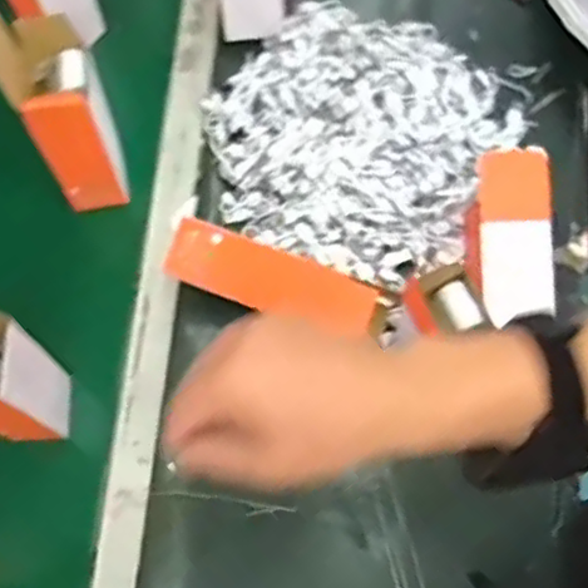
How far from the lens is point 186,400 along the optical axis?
0.391m

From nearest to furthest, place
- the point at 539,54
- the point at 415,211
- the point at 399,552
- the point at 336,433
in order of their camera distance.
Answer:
the point at 336,433 → the point at 399,552 → the point at 415,211 → the point at 539,54

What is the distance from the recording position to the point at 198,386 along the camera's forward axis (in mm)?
391

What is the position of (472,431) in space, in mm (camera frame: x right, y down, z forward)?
(89, 70, 382)

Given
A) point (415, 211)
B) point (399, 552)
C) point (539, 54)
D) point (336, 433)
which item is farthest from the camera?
point (539, 54)

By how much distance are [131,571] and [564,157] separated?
2.005 ft

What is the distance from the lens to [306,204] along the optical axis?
776 millimetres

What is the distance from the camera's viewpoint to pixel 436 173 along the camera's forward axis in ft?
2.559

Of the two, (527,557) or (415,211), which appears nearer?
(527,557)

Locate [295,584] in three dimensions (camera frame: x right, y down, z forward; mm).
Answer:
(1, 289, 732)

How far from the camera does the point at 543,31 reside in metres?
0.890

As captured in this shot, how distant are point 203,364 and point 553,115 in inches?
23.48

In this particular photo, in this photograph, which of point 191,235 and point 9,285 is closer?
point 191,235

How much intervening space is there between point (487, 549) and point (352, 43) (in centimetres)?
53.3

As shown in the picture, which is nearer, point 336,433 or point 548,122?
point 336,433

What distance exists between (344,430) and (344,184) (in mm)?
431

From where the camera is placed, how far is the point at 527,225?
2.395 feet

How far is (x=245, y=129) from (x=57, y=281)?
27.0 cm

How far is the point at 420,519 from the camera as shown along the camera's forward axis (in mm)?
704

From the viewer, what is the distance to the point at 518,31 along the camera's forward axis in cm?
89.0

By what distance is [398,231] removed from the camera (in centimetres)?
78.1

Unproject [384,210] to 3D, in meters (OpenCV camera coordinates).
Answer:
(0.089, -0.081, 0.780)
